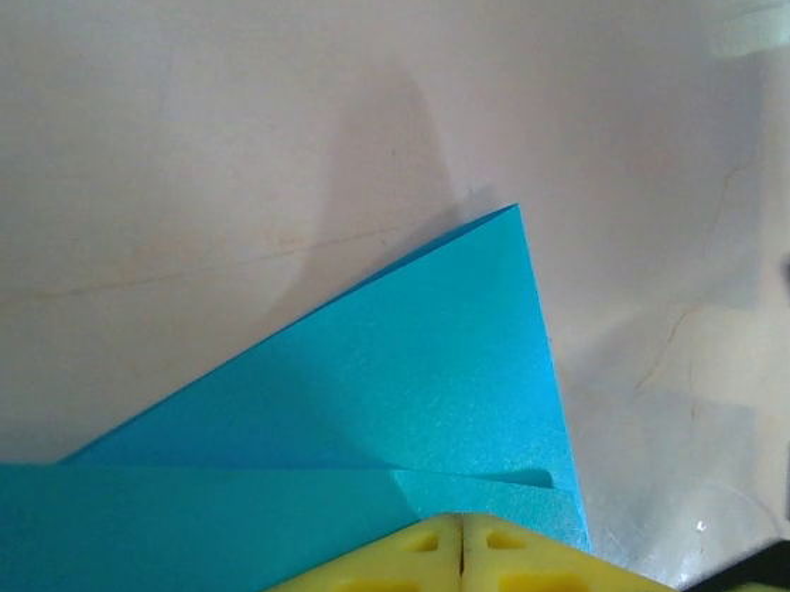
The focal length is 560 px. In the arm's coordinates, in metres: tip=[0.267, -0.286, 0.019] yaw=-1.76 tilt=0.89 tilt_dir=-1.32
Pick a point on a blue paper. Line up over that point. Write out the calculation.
Blue paper: at (127, 561)
Spot straight below the gripper: (441, 533)
Offset right in the image ≈ -0.050 m
Offset up in the image ≈ 0.015 m, after correcting for the viewing angle (in raw pixels, the point is below the landing spot)
Image right, in the arm's axes = (cos(yaw), sin(yaw)) = (cos(-1.76), sin(-1.76)) = (-0.188, -0.982)
Image up, in the arm's axes = (-sin(yaw), cos(yaw)) = (0.982, -0.188)
Move = offset right × image right + offset up × image up = -0.050 × (-0.188, -0.982) + 0.015 × (0.982, -0.188) = (0.024, 0.046) m
Target = tip + move = (0.267, -0.286) + (0.024, 0.046) = (0.291, -0.240) m
Distance to move = √(0.024² + 0.046²) = 0.052 m
Lined up before moving (within 0.02 m)? 0.052 ≥ 0.02, so no
